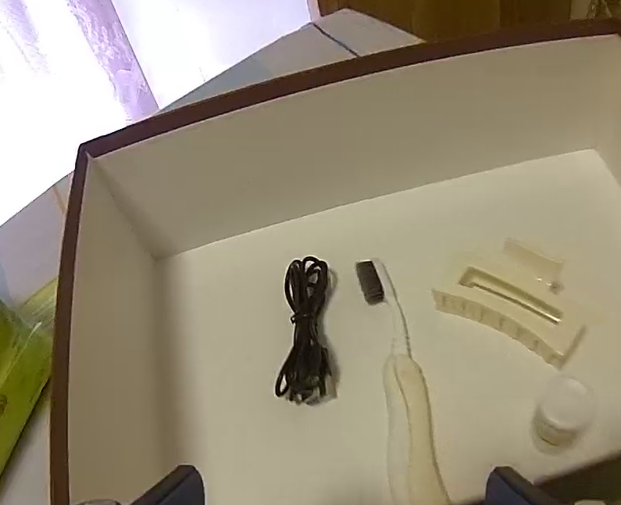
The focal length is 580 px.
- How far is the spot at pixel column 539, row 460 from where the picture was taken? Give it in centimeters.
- Roughly 27.3 cm.
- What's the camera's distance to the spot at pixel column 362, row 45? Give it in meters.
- The depth is 0.533 m.
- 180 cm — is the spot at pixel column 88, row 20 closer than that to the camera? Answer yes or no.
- yes
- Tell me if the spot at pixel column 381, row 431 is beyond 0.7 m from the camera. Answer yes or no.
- no
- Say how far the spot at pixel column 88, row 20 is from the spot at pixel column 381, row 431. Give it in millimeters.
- It comes to 1232 mm.
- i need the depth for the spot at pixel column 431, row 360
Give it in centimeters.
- Approximately 32.2 cm.
